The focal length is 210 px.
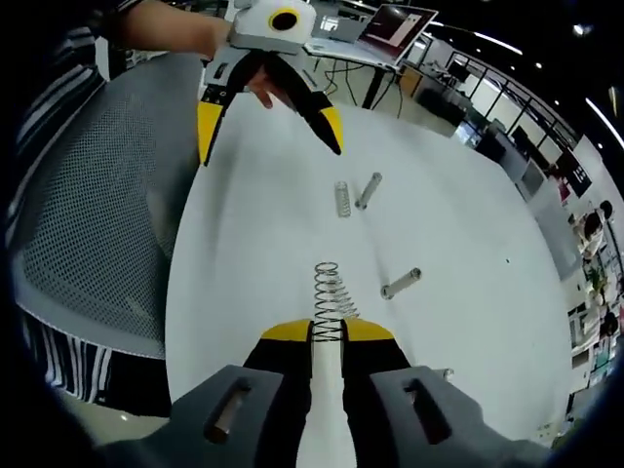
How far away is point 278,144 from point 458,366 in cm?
42.2

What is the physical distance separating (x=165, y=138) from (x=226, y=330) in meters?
0.257

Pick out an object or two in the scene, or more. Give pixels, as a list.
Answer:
- laptop (395, 27)
- mesh chair (88, 196)

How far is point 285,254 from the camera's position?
213 mm

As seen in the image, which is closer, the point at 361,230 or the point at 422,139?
the point at 361,230

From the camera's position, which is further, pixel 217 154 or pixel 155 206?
pixel 217 154

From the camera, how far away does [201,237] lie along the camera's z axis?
19.8 cm

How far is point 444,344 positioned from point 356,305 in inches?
5.10

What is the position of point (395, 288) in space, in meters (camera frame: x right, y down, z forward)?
(0.076, 0.058, 0.193)

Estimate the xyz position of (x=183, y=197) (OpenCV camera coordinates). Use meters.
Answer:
(-0.193, -0.047, 0.245)

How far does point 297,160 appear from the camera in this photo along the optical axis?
303 mm

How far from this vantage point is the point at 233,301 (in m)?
0.172

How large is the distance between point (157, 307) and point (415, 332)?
280mm

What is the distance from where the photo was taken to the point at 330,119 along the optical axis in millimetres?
173

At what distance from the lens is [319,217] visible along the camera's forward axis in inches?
9.86

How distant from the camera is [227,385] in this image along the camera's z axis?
0.154 feet

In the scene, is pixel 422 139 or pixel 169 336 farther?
pixel 422 139

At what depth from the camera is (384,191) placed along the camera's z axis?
0.311 meters
